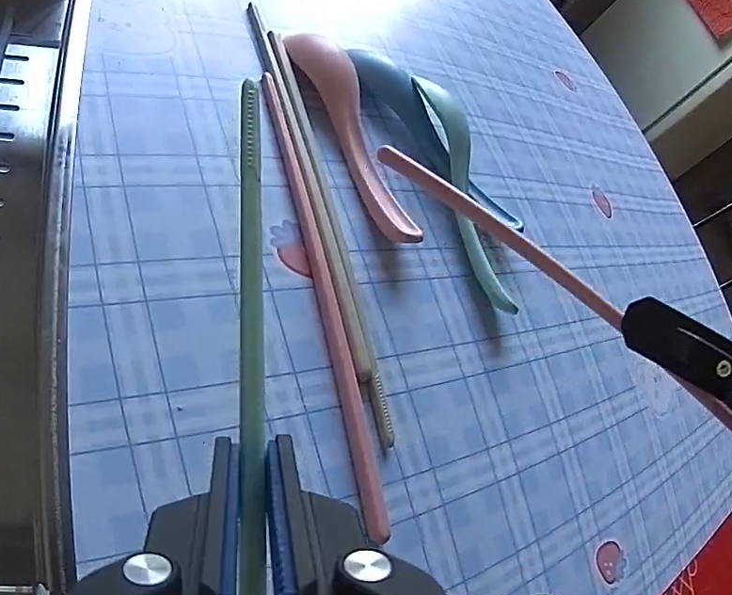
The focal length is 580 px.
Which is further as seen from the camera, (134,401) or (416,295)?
(416,295)

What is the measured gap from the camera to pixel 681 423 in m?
0.374

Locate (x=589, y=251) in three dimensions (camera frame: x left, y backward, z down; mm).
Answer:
(-159, -388, -32)

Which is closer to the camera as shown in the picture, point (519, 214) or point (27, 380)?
point (27, 380)

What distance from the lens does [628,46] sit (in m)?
1.653

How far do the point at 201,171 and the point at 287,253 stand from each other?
50 mm

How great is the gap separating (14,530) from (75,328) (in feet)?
0.233

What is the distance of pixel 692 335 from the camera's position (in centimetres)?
16.9

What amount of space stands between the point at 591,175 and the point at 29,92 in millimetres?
408

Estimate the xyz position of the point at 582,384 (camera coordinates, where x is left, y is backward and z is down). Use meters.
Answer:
(-0.127, -0.318, 0.048)

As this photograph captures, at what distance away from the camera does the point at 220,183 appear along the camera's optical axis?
0.237 metres

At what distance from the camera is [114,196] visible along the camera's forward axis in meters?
0.206

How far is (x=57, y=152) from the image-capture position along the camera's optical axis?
156 mm

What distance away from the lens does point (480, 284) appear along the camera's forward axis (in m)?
0.292

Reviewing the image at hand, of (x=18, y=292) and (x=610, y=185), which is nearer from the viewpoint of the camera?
(x=18, y=292)

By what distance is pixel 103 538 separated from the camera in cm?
15.3

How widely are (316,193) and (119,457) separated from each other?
0.143 metres

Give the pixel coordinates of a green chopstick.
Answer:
[249, 276]
